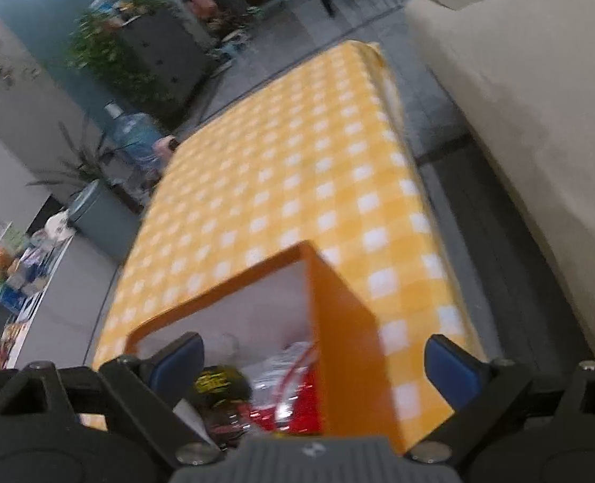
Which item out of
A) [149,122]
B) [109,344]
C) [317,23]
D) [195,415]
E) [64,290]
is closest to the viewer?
[195,415]

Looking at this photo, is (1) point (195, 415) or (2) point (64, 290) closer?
(1) point (195, 415)

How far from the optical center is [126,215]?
1805 millimetres

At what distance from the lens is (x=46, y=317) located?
4.687ft

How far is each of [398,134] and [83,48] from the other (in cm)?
281.0

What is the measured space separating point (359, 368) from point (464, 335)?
10.4 cm

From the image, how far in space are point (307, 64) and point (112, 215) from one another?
124.6 cm

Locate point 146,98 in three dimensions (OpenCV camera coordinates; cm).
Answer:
(-118.8, -110.7, 281.2)

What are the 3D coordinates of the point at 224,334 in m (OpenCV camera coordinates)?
(-0.067, 0.085, 0.353)

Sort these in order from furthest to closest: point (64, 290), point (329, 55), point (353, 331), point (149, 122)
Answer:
point (149, 122) → point (64, 290) → point (329, 55) → point (353, 331)

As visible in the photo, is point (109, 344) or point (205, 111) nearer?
point (109, 344)

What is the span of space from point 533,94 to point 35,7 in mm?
3247

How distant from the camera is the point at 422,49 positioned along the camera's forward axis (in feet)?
3.050

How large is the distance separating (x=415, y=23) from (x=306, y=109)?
451mm

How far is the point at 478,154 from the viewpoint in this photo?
985 millimetres

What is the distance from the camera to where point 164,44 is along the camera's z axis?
3043 mm

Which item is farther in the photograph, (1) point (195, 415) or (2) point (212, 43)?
(2) point (212, 43)

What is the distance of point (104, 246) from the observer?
5.789 ft

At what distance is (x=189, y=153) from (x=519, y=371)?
993 millimetres

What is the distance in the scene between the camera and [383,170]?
0.479 meters

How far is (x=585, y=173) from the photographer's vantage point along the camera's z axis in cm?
33.3

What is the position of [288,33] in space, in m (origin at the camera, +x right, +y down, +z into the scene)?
(-0.094, -1.820, 3.154)

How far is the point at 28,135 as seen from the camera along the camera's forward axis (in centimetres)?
189.0
